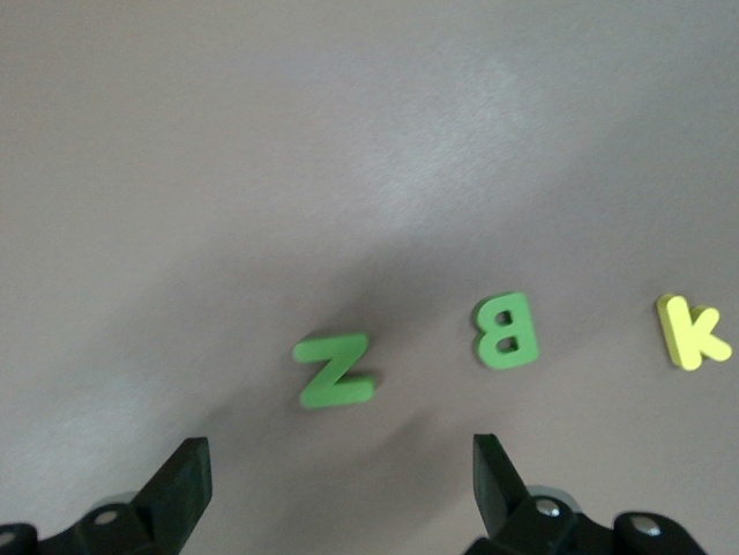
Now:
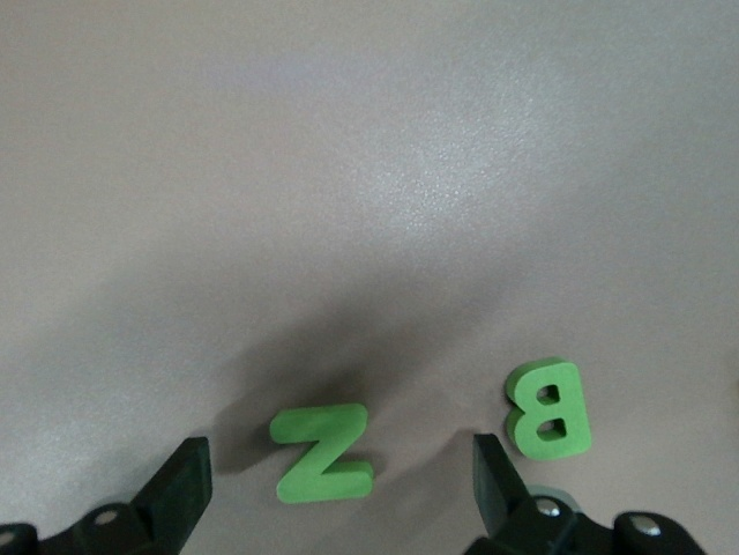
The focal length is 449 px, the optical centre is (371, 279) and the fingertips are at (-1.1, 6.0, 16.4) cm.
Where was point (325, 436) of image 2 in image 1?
[336, 355]
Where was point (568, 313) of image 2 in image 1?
[520, 257]
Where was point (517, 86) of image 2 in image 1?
[472, 82]
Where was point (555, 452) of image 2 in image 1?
[510, 362]
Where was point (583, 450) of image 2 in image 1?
[532, 359]
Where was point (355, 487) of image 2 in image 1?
[360, 393]
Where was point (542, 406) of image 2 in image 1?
[499, 327]
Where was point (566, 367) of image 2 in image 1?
[517, 296]
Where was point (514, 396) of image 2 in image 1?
[477, 320]
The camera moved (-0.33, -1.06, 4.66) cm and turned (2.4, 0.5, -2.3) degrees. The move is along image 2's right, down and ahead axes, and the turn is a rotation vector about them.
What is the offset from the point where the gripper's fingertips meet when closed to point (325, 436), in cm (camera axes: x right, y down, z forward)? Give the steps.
In image 1: (336, 355)
Lens distortion: small
Corrected for the turn = (336, 355) rotated by (-2.4, -0.5, 2.3) degrees = (328, 373)
Parallax in y = 373 - 436 = -63 px
Pixels from centre = 373 - 279 = 94 px
Depth = (focal length × move down - pixels from centre × move ahead) / parallax = (449 × (-1.06) - 94 × 4.66) / (-63) = (-475.94 - 438.04) / (-63) = -913.98 / (-63) = 14.5 cm
Right of the camera = (x - centre x) × depth / focal length = (325 - 371) × 14.5 / 449 = -1.5 cm
Down from the camera = (y - centre y) × depth / focal length = (436 - 279) × 14.5 / 449 = 5.1 cm
From the fingertips = (right, down, depth) - fingertips = (-1.5, 5.1, 14.5) - (-1.1, 6.0, 16.4) = (-0.4, -0.9, -1.9) cm
Is that point where the fingertips would close? maybe
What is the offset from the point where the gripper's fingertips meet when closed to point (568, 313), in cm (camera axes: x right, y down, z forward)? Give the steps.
In image 1: (520, 257)
Lens distortion: small
Corrected for the turn = (520, 257) rotated by (-2.4, -0.5, 2.3) degrees = (516, 282)
Parallax in x = 516 - 568 = -52 px
Pixels from centre = 516 - 371 = 145 px
Depth = (focal length × move right - pixels from centre × move ahead) / parallax = (449 × (-0.33) - 145 × 4.66) / (-52) = (-148.17 - 675.7) / (-52) = -823.87 / (-52) = 15.8 cm
Right of the camera = (x - centre x) × depth / focal length = (568 - 371) × 15.8 / 449 = 6.9 cm
Down from the camera = (y - centre y) × depth / focal length = (313 - 279) × 15.8 / 449 = 1.2 cm
From the fingertips = (right, down, depth) - fingertips = (6.9, 1.2, 15.8) - (-1.1, 6.0, 16.4) = (8.0, -4.8, -0.6) cm
Is that point where the fingertips would close? no
